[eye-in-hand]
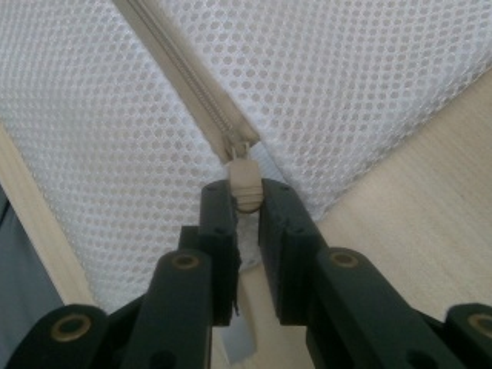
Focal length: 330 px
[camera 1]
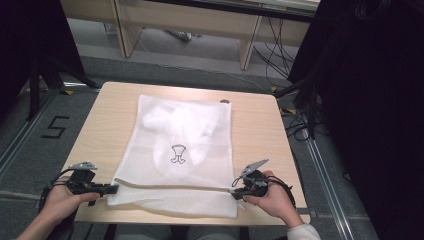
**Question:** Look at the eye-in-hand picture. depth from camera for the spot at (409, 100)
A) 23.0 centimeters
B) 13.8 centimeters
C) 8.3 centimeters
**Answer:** B

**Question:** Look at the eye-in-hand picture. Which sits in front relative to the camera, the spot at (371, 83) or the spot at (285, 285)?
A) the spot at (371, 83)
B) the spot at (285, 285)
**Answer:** B

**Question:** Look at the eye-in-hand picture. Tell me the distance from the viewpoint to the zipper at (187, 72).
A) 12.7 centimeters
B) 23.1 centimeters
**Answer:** A

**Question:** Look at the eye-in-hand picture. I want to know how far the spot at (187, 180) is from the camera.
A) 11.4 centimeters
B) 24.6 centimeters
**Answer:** A

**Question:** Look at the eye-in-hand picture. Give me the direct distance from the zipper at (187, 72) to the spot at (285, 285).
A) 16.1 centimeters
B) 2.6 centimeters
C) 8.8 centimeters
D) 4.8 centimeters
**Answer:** C

